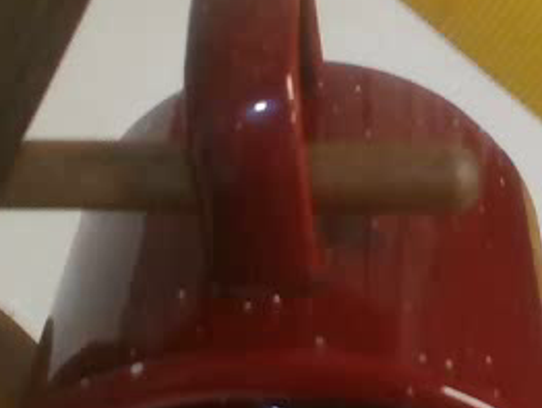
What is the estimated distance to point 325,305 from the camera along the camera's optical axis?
0.144 m

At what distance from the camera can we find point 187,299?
147 millimetres

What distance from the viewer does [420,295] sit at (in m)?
0.149

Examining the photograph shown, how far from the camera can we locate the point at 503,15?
0.778m

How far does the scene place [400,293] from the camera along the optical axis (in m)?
0.148

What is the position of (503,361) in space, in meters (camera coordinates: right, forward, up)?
(0.028, 0.147, -0.019)

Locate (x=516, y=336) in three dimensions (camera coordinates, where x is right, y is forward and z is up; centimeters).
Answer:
(3.1, 15.4, -1.7)

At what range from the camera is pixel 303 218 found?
0.142m

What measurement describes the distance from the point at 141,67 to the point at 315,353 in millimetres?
283

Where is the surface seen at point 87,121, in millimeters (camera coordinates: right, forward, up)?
(-55, 384, 25)

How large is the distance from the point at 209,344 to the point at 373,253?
27 mm

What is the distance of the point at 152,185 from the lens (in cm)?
15.9

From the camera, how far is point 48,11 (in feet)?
0.443

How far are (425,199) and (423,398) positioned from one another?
0.030 metres

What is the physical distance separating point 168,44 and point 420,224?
0.884ft

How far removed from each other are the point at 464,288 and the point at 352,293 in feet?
0.056

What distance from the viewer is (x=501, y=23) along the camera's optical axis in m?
0.781
